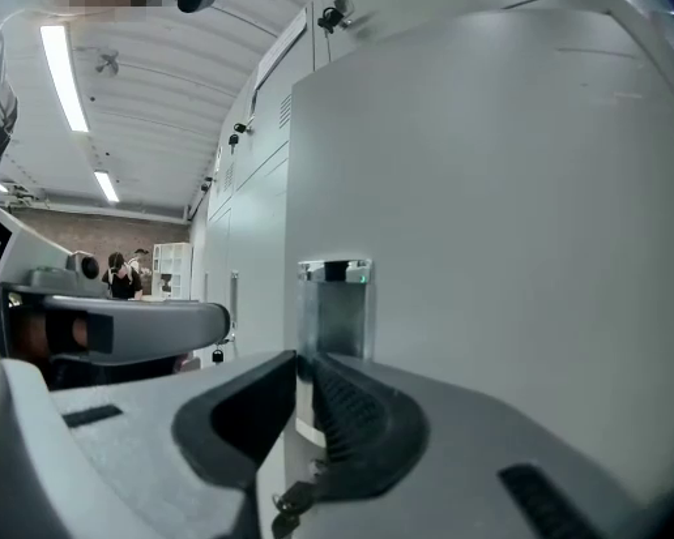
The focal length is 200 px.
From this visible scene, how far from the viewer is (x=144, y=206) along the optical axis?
292.0 cm

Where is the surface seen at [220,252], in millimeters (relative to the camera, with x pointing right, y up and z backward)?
(-281, 39, -425)

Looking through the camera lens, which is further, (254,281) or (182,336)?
(254,281)

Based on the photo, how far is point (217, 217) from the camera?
0.475 meters

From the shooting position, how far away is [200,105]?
1.269 meters

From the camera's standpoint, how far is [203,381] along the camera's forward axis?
62 mm

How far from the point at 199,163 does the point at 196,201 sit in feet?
4.366

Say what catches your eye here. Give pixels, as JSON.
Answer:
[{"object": "pale grey metal locker door", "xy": [527, 200]}]

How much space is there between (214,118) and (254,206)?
87.35 inches

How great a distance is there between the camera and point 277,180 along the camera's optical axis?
24.2 centimetres

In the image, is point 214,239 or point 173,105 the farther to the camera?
point 173,105

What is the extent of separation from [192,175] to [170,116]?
4.502ft

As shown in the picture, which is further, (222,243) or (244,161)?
(222,243)

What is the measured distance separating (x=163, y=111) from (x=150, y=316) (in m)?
2.532

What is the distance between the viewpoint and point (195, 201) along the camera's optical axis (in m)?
3.316

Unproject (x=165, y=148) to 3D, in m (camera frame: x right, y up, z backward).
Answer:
(-2.174, 1.569, -1.702)

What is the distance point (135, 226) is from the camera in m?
2.833

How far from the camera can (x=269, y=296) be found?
0.239 meters
